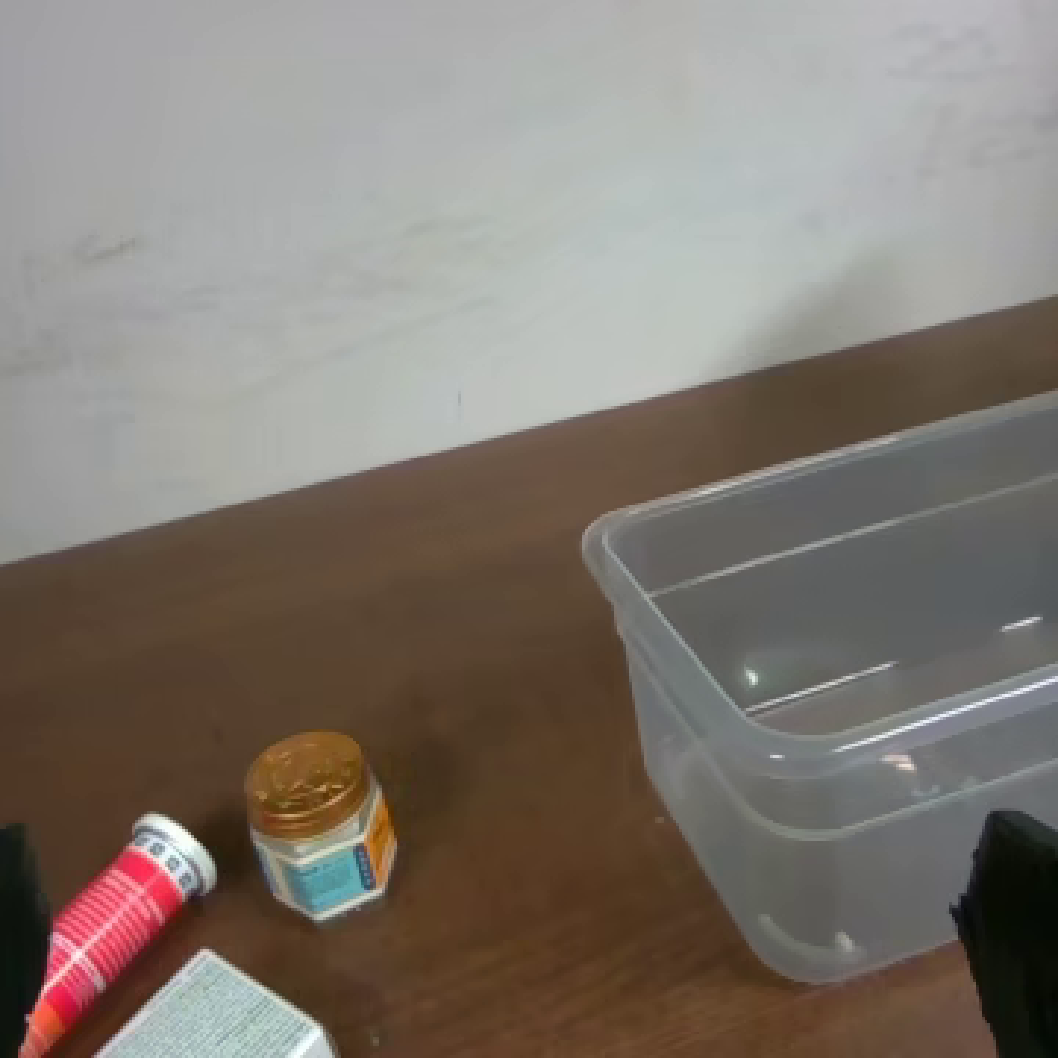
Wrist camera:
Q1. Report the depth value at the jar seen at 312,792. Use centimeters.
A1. 29.5 cm.

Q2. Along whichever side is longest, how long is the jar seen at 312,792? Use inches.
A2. 2.4 in.

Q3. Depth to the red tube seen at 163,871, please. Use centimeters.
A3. 30.8 cm.

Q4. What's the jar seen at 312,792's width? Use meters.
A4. 0.041 m.

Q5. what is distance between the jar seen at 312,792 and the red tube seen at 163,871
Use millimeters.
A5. 61 mm.

